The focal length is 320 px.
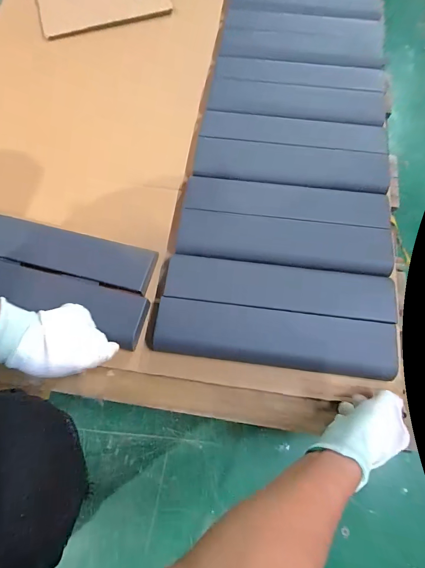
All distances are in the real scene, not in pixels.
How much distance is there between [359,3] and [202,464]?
37.57 inches

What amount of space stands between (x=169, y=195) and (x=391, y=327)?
0.399 meters

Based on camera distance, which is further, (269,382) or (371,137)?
(371,137)

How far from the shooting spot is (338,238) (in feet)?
1.594

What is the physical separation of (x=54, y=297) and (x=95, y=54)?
0.746 m

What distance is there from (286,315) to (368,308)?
114mm

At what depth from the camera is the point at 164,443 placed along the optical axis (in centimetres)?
51.6

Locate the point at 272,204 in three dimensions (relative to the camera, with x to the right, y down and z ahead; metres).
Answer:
(0.096, -0.127, 0.506)

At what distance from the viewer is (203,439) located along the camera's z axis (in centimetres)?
51.7

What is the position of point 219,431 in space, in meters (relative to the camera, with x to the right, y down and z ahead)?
(0.012, 0.244, 0.525)

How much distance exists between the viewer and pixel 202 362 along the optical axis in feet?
1.467

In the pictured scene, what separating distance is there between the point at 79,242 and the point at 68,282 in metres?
0.067

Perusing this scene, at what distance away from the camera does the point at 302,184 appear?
525 mm

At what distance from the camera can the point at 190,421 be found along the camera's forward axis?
1.756 feet

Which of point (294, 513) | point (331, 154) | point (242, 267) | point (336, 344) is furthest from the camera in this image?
point (331, 154)

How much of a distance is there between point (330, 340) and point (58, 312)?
0.347m

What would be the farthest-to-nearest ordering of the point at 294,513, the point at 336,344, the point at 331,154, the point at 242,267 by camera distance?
1. the point at 331,154
2. the point at 242,267
3. the point at 336,344
4. the point at 294,513

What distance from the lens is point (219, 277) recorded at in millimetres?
465

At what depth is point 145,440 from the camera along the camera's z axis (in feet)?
1.698

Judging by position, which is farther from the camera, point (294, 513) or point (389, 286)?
point (389, 286)

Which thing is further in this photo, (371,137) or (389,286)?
(371,137)

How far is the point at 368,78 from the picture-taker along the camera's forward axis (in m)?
0.595

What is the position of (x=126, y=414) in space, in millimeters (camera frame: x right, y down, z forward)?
(-145, 220, 534)
